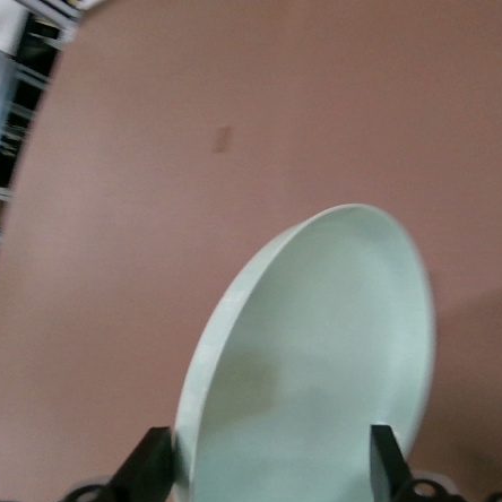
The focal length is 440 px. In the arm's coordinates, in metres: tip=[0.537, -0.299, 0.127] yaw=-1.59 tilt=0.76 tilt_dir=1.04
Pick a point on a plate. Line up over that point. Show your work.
Plate: at (313, 353)
Going straight down, the gripper lands at: (273, 441)
Gap right in the image ~ -0.004 m
Gap up in the image ~ 0.035 m
Image right, in the arm's axes = (cos(yaw), sin(yaw)) = (cos(-1.59), sin(-1.59)) = (-0.019, -1.000)
Image up, in the arm's axes = (-sin(yaw), cos(yaw)) = (1.000, -0.019)
Move = gap right * image right + gap up * image up = -0.004 * (-0.019, -1.000) + 0.035 * (1.000, -0.019) = (0.035, 0.003) m
Target = tip + move = (0.537, -0.299) + (0.035, 0.003) = (0.572, -0.296) m
Distance to move = sqrt(0.035**2 + 0.003**2) = 0.035 m
Lined up to begin with (within 0.02 m)? 0.035 >= 0.02, so no
